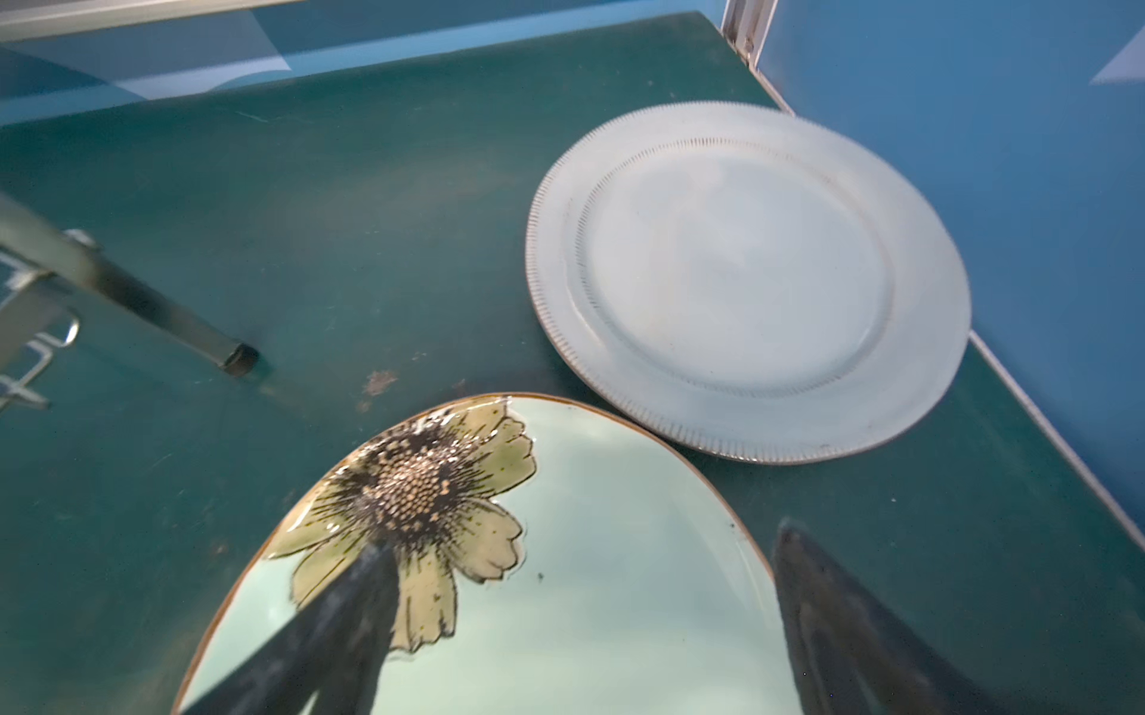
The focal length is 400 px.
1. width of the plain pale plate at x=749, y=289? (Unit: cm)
22.1 cm
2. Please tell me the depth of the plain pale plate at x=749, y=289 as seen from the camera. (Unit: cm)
22.1 cm
